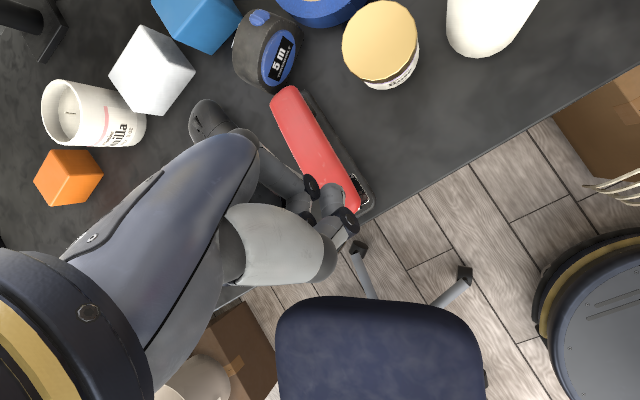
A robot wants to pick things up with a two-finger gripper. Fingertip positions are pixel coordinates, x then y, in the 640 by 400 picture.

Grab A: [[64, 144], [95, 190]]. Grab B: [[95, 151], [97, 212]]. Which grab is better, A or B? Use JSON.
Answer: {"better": "A", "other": "slips"}

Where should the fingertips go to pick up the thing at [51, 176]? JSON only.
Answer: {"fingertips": [[72, 146], [74, 205]]}

